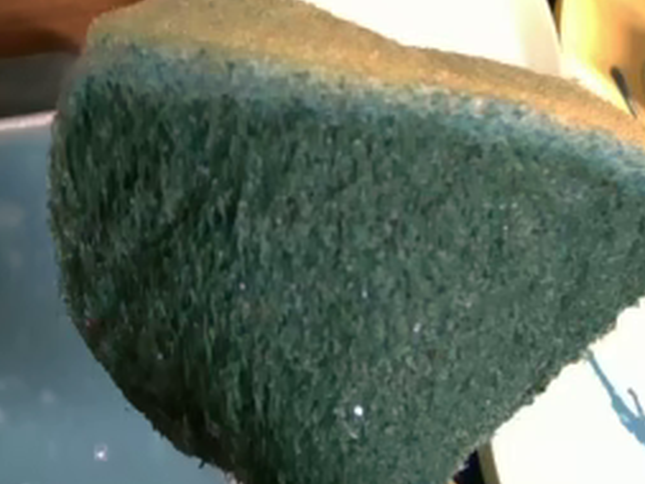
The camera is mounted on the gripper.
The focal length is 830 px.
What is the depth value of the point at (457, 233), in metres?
0.074

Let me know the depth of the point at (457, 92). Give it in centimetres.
7.3

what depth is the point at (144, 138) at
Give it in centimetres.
7.4

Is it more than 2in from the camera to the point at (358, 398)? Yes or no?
Yes

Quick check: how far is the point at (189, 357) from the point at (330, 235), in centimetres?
1.8

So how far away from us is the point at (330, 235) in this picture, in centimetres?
7.4

